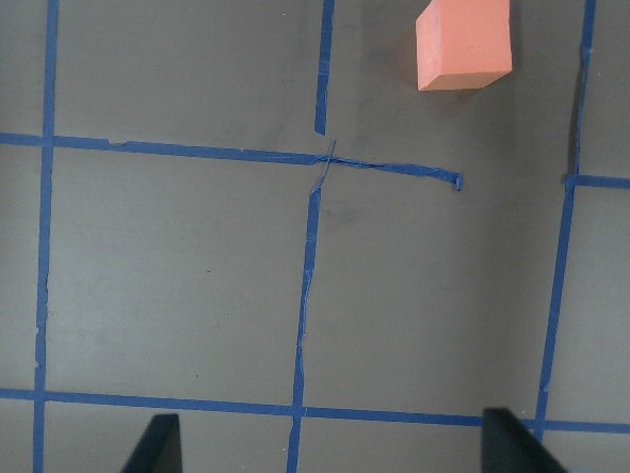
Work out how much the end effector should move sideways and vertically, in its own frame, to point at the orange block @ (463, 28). right 12.1 centimetres and up 20.2 centimetres
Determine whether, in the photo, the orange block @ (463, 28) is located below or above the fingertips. above
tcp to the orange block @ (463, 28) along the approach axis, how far 25.2 centimetres
